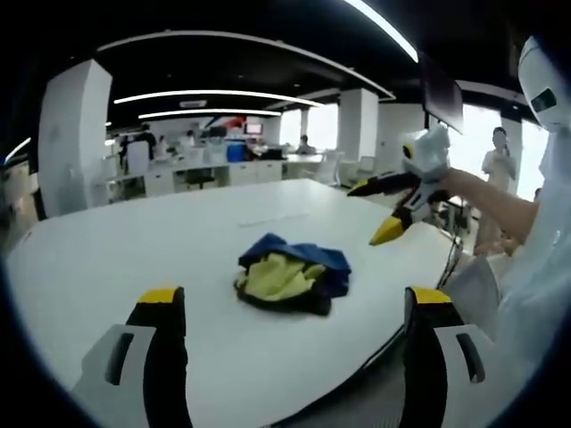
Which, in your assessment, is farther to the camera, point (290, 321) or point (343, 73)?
point (343, 73)

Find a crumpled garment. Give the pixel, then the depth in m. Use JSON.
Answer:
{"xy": [290, 275], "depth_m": 0.348}

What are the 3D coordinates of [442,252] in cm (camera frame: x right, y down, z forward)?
(52.7, 15.4, 49.5)

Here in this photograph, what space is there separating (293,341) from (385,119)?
5.496 m

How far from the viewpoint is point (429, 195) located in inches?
8.73

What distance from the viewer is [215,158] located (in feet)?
7.774

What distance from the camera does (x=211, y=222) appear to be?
2.183ft

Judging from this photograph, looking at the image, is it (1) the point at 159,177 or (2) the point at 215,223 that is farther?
(1) the point at 159,177

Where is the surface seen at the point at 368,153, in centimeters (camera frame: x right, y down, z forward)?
(186.0, -136.2, 428.5)

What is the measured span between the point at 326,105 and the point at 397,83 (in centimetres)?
268.8

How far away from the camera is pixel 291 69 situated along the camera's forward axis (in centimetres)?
323.2

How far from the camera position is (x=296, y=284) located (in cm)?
32.8

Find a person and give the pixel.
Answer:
(495, 160)

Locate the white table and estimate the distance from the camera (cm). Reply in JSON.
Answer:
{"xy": [134, 250], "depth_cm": 42.5}

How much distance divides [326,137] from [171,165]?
4.761 metres

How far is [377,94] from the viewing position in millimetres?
3893

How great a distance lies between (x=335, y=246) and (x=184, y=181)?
347.2 centimetres

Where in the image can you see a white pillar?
(71, 134)

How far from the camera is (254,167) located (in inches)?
100.71

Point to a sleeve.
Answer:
[544, 259]

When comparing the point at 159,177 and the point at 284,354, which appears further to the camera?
the point at 159,177

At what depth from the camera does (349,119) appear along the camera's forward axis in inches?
163.07
